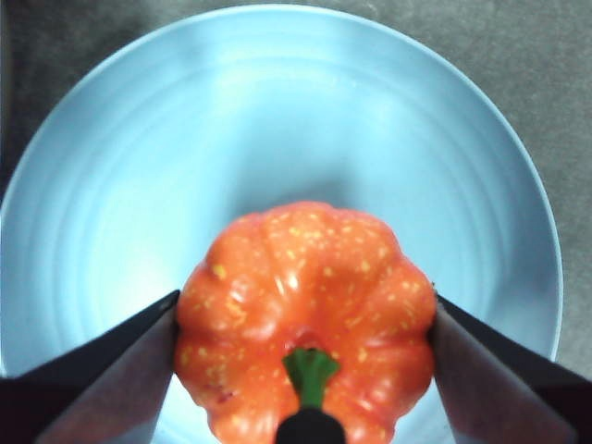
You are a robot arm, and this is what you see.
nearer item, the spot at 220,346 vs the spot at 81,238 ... The spot at 220,346.
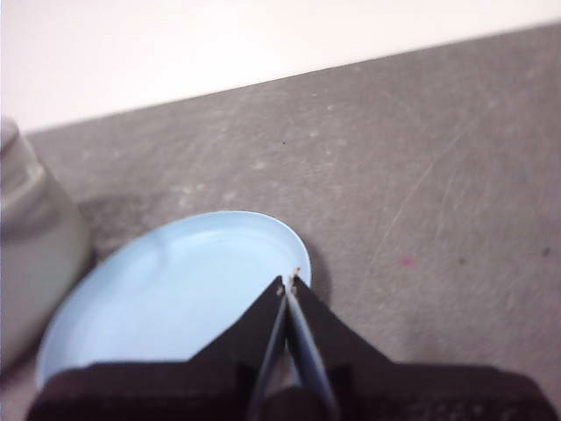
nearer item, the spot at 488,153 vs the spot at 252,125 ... The spot at 488,153.
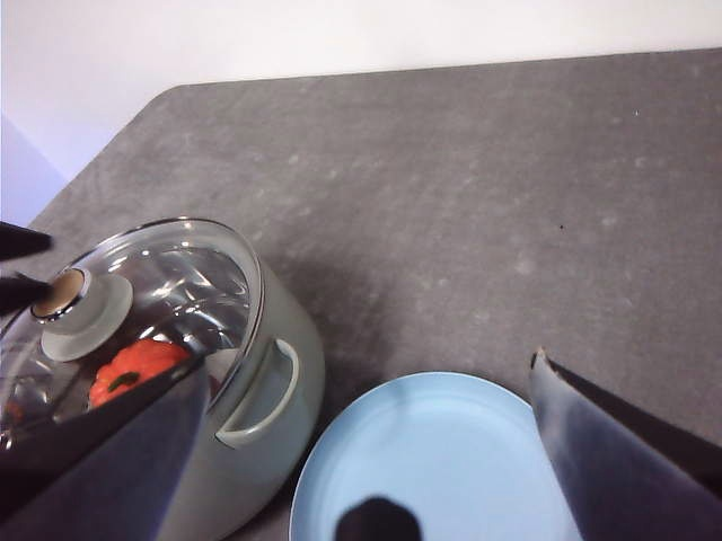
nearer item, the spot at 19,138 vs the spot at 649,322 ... The spot at 649,322.
